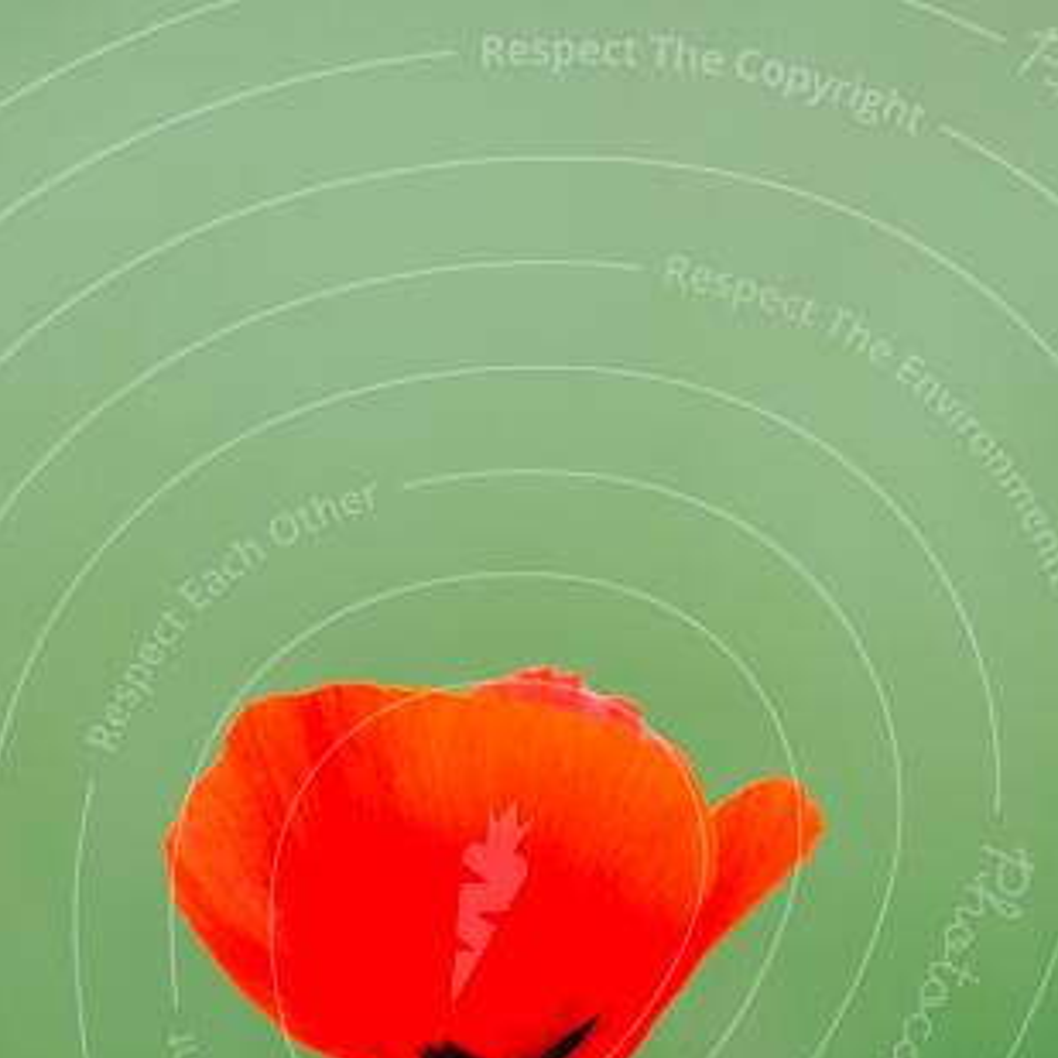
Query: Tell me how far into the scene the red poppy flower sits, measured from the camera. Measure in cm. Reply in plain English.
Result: From where the picture was taken, the red poppy flower is about 44.7 centimeters away.
